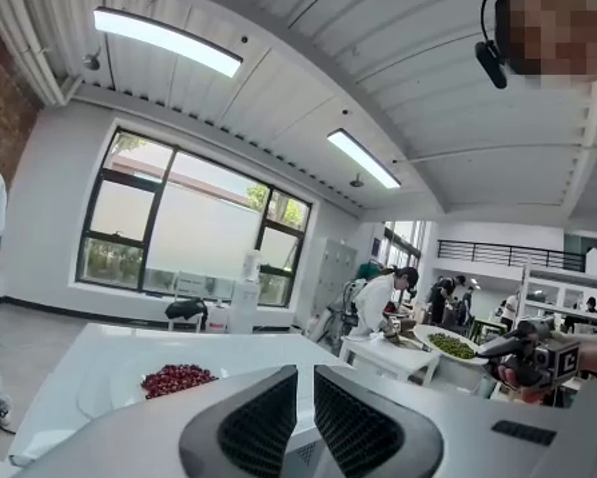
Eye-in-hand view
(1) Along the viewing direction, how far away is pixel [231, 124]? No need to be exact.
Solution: 2.6 m
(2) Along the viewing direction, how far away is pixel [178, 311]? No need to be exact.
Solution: 2.1 m
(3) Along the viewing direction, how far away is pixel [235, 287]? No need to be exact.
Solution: 2.8 m
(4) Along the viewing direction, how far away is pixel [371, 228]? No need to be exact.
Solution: 5.0 m
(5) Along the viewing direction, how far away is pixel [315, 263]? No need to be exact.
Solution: 3.6 m
